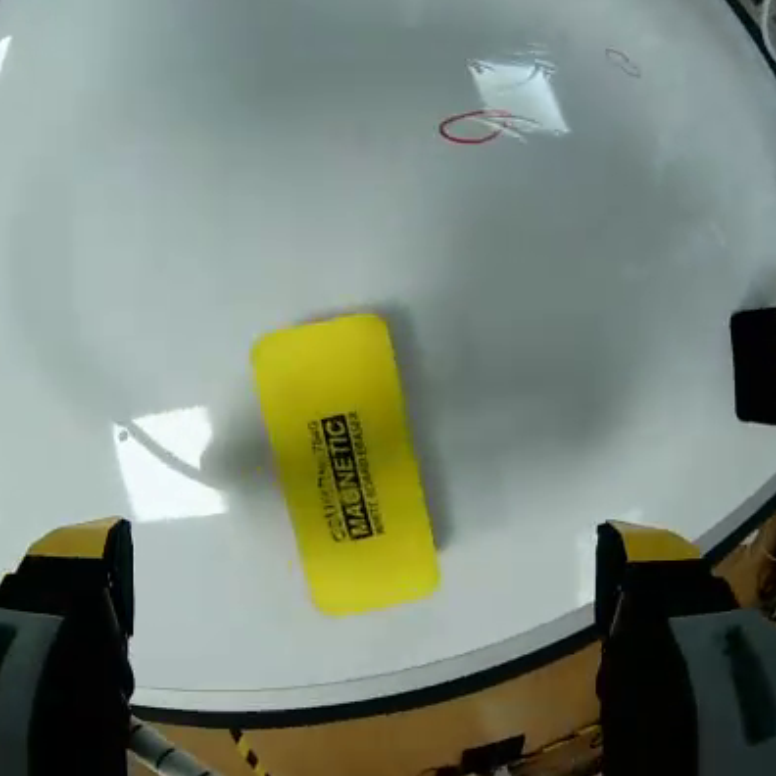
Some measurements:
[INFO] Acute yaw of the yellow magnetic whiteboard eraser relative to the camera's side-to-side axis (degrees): 78
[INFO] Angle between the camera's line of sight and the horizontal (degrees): 81
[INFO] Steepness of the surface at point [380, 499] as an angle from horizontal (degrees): 1
